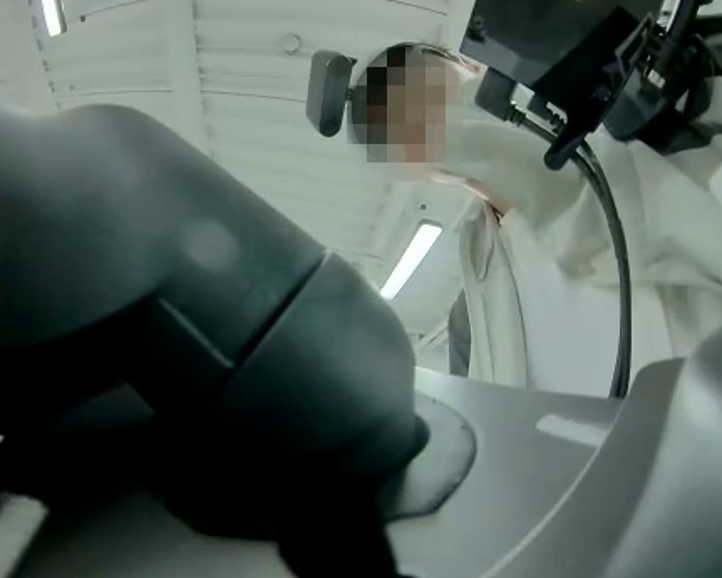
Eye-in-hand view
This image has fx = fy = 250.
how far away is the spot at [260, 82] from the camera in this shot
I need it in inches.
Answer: 50.6
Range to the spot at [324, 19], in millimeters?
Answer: 976
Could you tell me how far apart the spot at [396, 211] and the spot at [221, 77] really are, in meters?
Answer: 1.861
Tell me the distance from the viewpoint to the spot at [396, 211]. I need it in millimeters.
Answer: 2300
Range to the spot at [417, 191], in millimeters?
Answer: 2120
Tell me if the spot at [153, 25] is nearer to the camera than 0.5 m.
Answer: No
